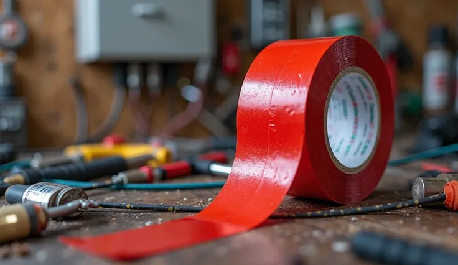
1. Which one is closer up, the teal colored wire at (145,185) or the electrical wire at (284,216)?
Between the teal colored wire at (145,185) and the electrical wire at (284,216), the one closer to the camera is the electrical wire.
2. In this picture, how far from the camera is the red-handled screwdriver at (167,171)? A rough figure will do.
The red-handled screwdriver at (167,171) appears at a camera distance of 52 centimeters.
